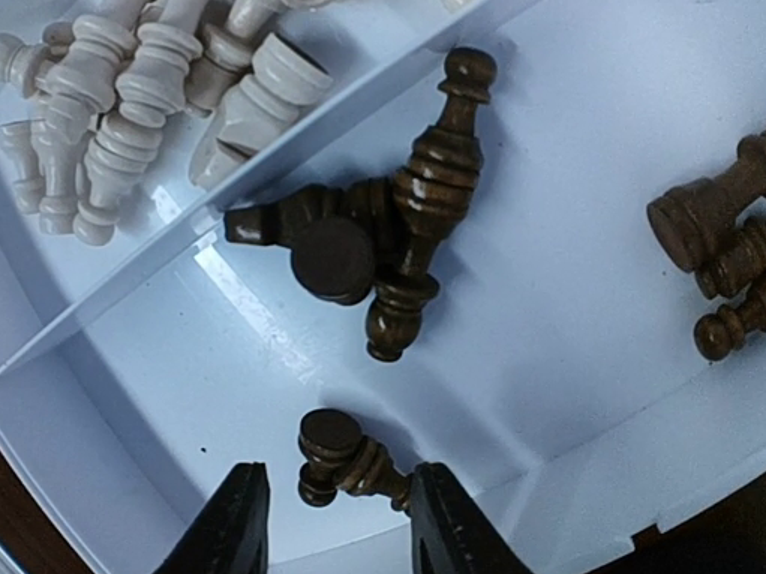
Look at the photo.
Looking down the gripper's axis, the fingertips are behind the white tray at column 219, row 357 by 4.3 cm.
The lateral and vertical move bringing the gripper in line with the white tray at column 219, row 357 is 3.2 cm to the left and 0.0 cm up.
